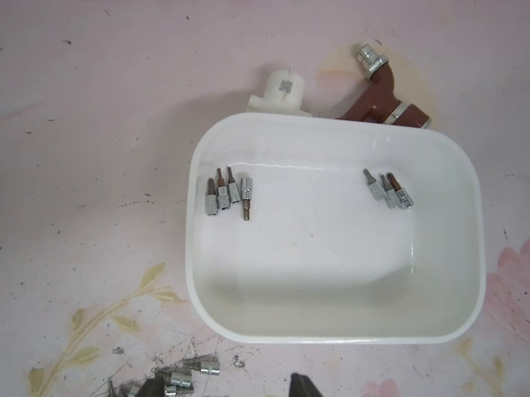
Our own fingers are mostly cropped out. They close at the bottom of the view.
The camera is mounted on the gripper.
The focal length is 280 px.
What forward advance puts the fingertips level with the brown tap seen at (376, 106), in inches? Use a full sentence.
Only counting the approach direction, the brown tap seen at (376, 106) is forward of the fingertip plane by 9.5 inches.
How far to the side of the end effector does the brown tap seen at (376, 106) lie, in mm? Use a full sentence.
For the fingers to line up with the brown tap seen at (376, 106), the hand should shift 150 millimetres right.
